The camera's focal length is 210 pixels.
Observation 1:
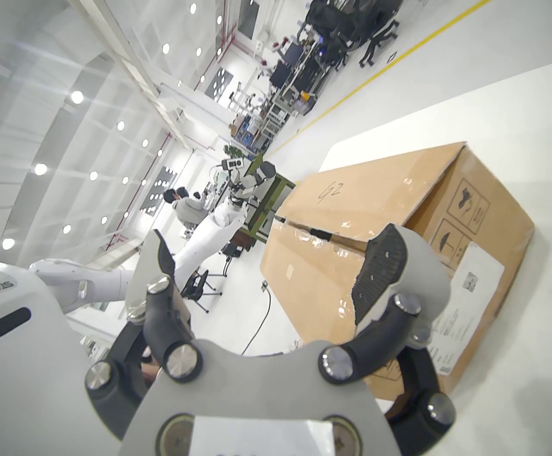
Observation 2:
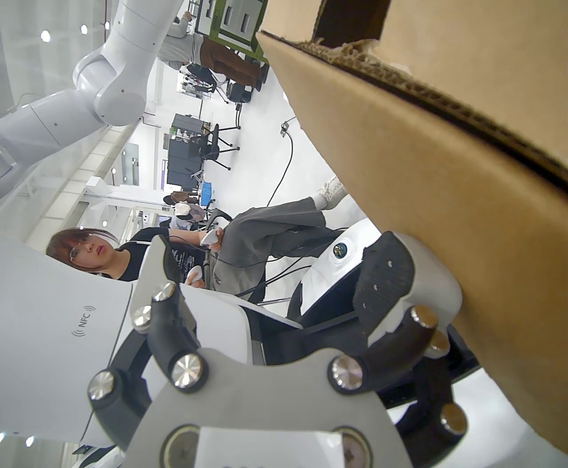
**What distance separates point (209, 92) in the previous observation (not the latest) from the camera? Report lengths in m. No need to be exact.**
5.9

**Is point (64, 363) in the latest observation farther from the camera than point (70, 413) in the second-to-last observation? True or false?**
false

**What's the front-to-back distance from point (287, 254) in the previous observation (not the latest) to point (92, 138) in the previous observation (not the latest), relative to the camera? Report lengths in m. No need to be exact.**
3.8

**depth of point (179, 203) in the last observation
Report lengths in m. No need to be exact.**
4.0

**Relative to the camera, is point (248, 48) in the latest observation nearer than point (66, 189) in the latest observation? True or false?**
true

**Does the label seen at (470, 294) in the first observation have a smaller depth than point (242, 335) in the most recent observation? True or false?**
true

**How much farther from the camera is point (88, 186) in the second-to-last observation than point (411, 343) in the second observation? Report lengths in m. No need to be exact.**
4.4

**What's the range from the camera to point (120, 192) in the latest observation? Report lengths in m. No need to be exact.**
4.6

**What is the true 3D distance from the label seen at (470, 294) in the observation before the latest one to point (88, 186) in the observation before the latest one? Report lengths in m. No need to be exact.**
6.0

